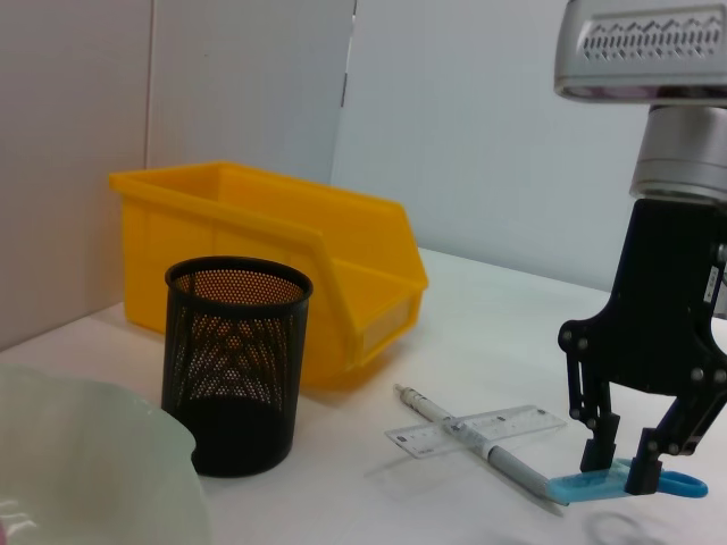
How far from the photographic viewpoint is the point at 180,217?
0.501 metres

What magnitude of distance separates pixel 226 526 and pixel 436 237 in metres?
0.620

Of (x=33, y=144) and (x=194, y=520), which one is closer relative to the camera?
(x=194, y=520)

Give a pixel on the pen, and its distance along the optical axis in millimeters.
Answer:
(510, 471), 425 millimeters

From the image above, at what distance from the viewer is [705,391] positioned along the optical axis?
30.5cm

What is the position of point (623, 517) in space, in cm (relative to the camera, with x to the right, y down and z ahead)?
(15.6, 14.2, 40.8)

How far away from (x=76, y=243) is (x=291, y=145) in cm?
34.3

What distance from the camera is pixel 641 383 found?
0.319 metres

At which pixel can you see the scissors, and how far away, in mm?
(590, 485), 357 mm

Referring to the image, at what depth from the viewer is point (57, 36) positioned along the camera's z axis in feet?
1.548

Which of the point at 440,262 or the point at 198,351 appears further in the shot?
the point at 440,262

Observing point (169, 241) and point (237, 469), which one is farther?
point (169, 241)

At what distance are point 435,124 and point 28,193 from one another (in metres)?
0.540

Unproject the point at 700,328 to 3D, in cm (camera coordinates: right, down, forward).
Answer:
(15.2, 2.4, 30.9)

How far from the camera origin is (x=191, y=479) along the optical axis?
0.287m

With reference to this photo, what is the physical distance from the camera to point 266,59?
72.4 centimetres

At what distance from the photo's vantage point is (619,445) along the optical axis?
489 millimetres

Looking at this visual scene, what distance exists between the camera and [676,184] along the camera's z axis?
299mm

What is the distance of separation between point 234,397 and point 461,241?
0.581 metres
